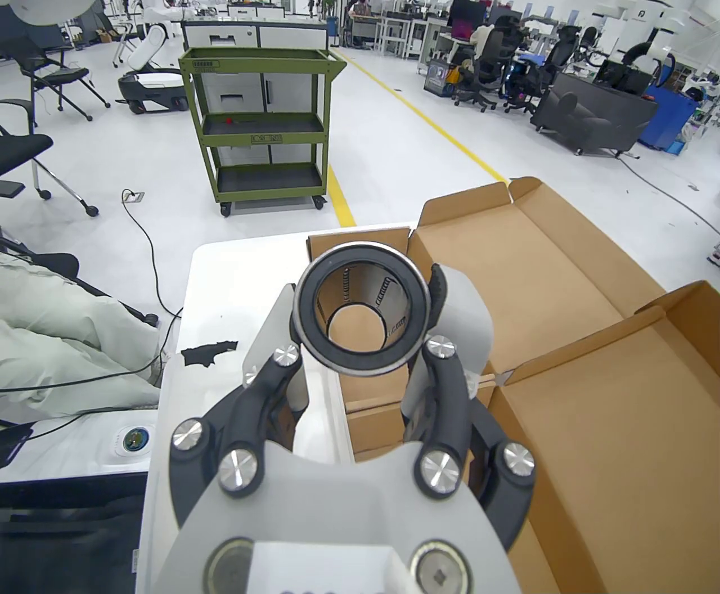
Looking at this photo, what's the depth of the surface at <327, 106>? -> Close to 1343 millimetres.
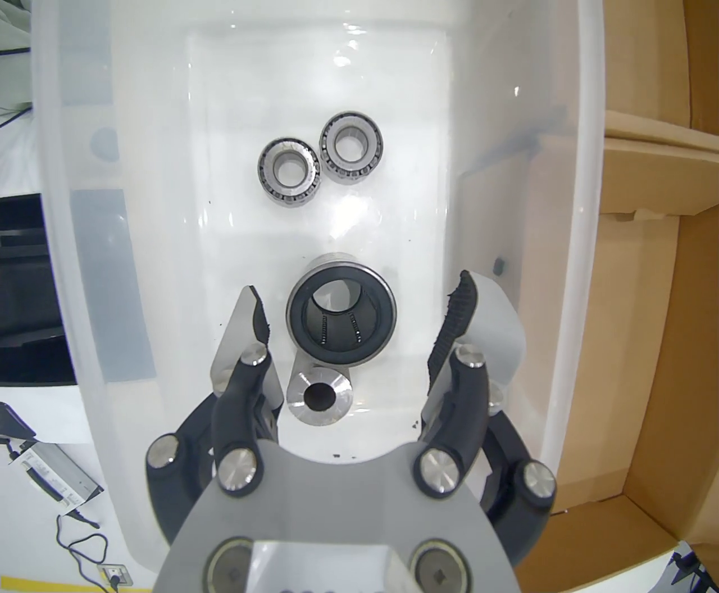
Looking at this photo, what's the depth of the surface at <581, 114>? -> Close to 89 millimetres.
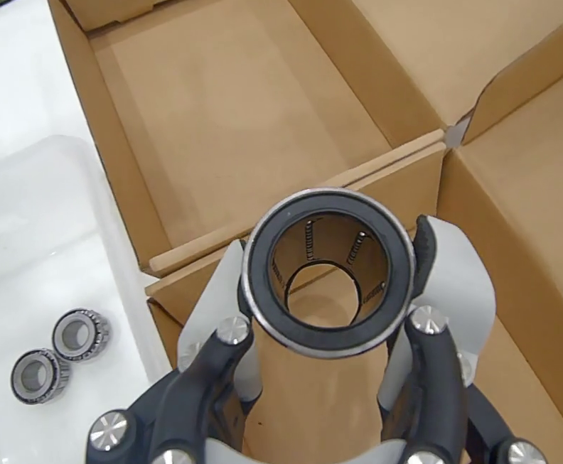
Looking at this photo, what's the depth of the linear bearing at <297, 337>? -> Close to 92 millimetres.
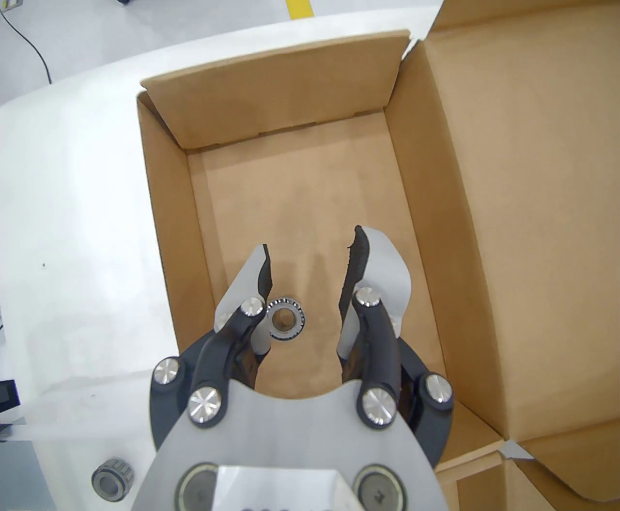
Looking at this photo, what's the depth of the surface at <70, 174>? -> Close to 224 millimetres.
